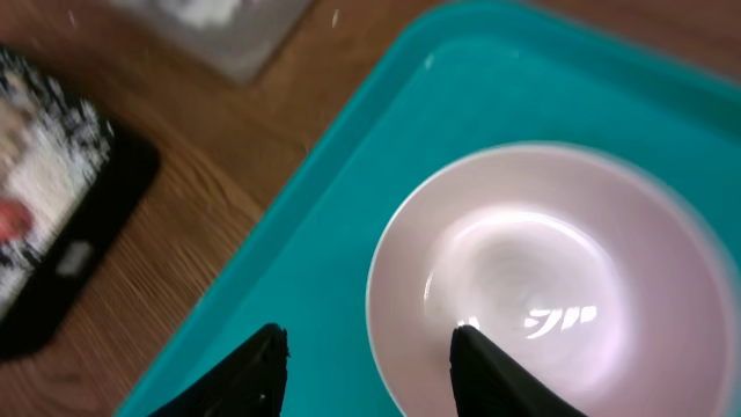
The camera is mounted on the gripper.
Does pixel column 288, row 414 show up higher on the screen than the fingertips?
Nope
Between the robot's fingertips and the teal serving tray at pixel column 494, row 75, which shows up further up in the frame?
The teal serving tray at pixel column 494, row 75
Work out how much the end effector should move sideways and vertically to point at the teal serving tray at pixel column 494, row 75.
Right: 7.0 cm, up: 5.1 cm
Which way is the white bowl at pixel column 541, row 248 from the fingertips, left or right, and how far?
Right: 7.6 cm
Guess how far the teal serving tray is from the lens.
20.7 cm
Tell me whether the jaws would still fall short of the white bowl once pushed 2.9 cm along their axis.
Yep
